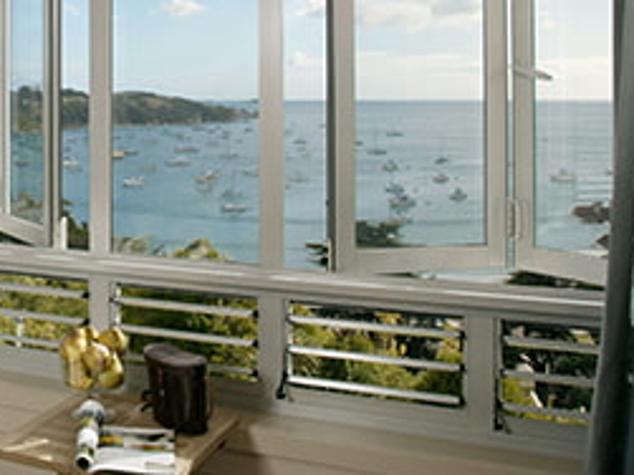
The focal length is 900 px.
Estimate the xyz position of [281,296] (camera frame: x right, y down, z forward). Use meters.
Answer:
(-0.12, 0.17, 2.73)

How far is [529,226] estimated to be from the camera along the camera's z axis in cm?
256

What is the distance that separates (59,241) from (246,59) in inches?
36.0

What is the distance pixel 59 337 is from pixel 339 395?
991mm

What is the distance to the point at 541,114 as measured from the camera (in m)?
2.53

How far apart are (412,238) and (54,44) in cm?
135

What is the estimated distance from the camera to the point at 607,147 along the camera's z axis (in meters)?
2.44

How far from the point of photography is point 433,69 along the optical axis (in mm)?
2563

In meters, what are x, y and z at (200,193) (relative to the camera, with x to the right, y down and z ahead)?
(-0.37, -0.14, 2.84)

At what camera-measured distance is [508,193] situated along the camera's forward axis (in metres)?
2.58

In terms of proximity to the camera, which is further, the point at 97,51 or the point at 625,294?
the point at 97,51

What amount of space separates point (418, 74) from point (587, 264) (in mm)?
649

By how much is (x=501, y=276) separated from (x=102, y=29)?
142 cm

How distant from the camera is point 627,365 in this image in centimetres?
228

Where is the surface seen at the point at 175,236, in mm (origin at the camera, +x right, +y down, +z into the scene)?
(-457, -4, 2871)

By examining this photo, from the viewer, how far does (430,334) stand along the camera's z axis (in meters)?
2.62

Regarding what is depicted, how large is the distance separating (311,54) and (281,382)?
3.20ft

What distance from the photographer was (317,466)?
8.53 feet

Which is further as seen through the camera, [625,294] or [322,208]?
[322,208]

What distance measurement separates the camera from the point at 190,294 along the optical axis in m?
2.87

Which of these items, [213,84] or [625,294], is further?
[213,84]
